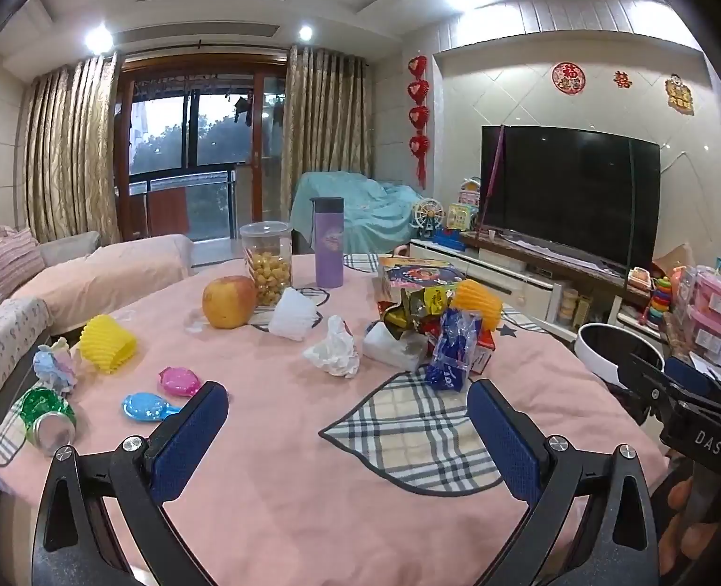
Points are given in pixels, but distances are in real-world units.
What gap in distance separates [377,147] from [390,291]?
2.77 metres

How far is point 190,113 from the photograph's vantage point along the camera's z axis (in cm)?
280.8

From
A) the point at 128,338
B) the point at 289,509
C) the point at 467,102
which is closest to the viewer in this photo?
the point at 289,509

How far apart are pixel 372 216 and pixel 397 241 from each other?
267 mm

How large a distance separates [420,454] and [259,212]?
9.118 ft

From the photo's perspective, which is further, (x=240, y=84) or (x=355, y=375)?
(x=240, y=84)

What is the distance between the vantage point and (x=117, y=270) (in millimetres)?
1116

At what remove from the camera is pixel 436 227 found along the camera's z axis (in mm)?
2109

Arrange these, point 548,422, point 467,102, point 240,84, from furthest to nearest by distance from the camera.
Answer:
point 240,84, point 467,102, point 548,422

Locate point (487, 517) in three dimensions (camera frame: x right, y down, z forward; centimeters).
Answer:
(10.4, 17.5, 16.2)

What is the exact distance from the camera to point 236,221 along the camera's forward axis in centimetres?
369.1

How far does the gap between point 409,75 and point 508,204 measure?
1.55 meters

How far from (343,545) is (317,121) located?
2960mm

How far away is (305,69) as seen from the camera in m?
2.14

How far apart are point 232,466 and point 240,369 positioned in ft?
0.49

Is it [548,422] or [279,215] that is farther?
[279,215]

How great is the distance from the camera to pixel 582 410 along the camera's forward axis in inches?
10.40

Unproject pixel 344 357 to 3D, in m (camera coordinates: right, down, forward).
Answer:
(-0.018, 0.074, 0.326)

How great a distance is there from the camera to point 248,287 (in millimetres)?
437

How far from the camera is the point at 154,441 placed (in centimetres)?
6.0

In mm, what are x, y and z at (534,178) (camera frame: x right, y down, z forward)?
(1033, -675, 1398)

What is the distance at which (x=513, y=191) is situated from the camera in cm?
154.0

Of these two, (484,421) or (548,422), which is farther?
(548,422)
